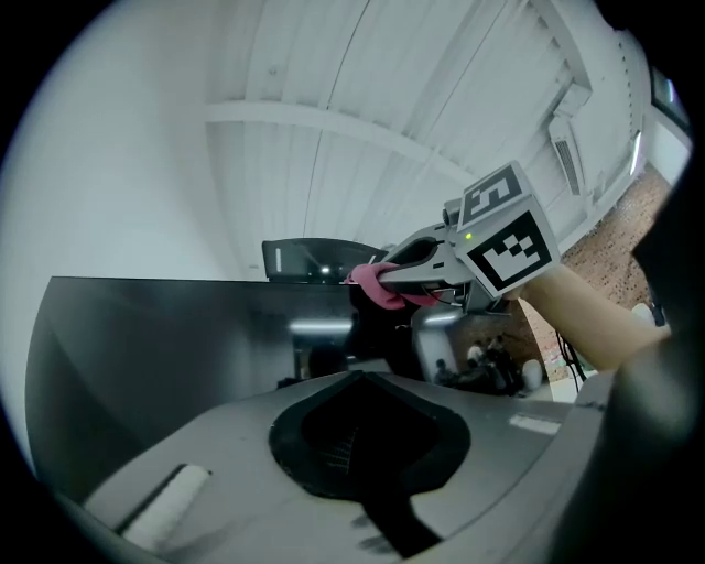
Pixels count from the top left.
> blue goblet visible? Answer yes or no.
No.
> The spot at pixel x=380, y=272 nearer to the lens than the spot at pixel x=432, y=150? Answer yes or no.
Yes.
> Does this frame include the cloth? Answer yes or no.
Yes.
